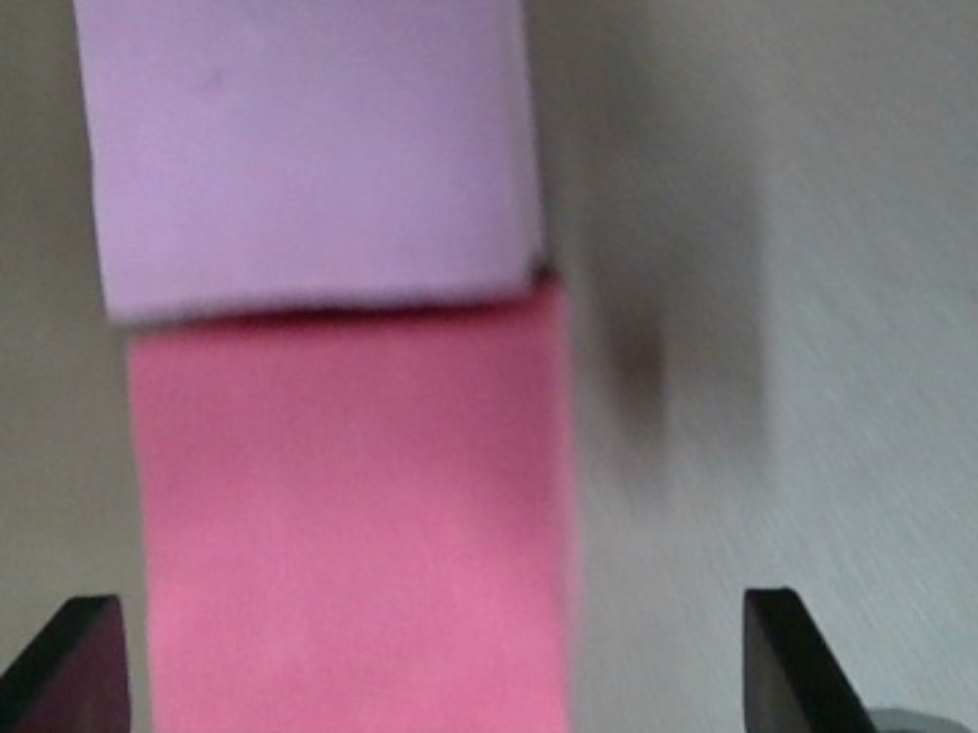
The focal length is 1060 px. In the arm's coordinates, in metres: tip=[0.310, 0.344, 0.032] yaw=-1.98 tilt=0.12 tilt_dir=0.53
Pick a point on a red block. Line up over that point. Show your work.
Red block: at (359, 519)
Going straight down, the gripper lands at: (436, 606)
Offset right in the picture ≈ -0.007 m
Offset up in the picture ≈ 0.020 m
Picture right, in the arm's axes = (cos(yaw), sin(yaw)) = (cos(-1.98), sin(-1.98)) = (-0.398, -0.917)
Picture up, in the arm's axes = (-sin(yaw), cos(yaw)) = (0.917, -0.398)
Move = offset right · picture right + offset up · picture up = -0.007 · (-0.398, -0.917) + 0.020 · (0.917, -0.398) = (0.021, -0.002) m
Goal = tip + move = (0.310, 0.344) + (0.021, -0.002) = (0.331, 0.342) m
Distance to move = √(0.021² + (-0.002)²) = 0.021 m
Lined up before the move (within 0.02 m)? 0.021 ≥ 0.02, so no
